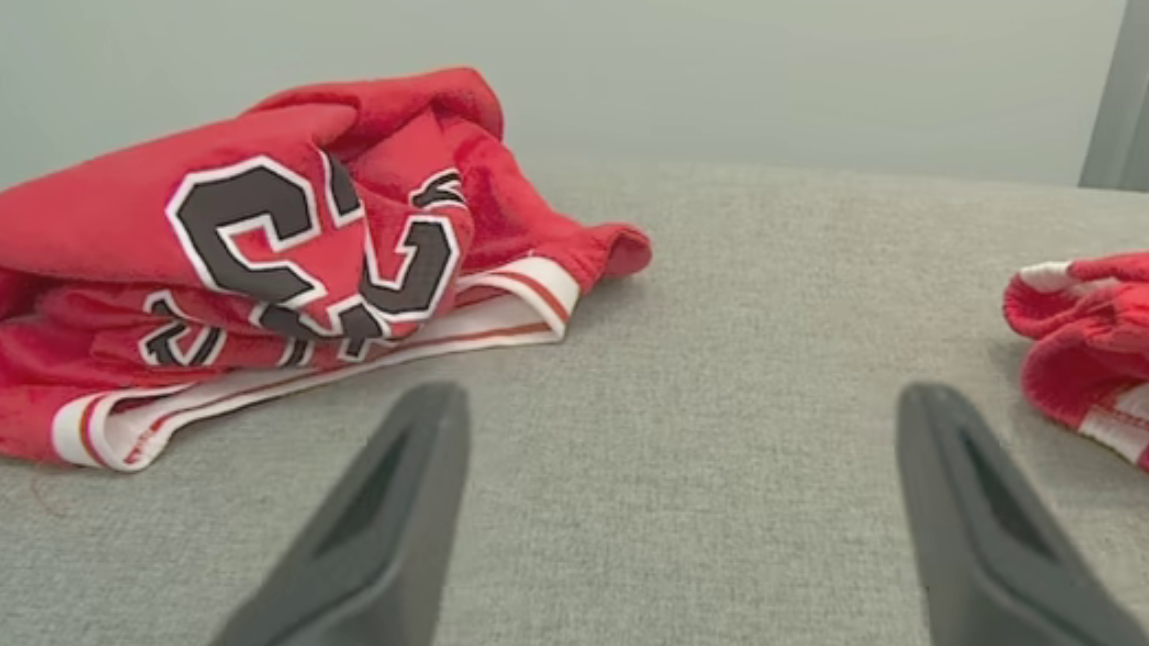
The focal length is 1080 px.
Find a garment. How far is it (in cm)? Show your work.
Location: (310, 242)
Edge pixels: (202, 129), (284, 394)
Size in the image = √((284 − 202)² + (394 − 129)²) = 277 px
Real size ≈ 8.5 cm
Distance from the camera = focal length × real size ÷ size in the image = 1080 × 8.5 ÷ 277 = 33.1 cm
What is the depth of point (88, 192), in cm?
31.6
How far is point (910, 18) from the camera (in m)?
0.797
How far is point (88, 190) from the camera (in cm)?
31.6
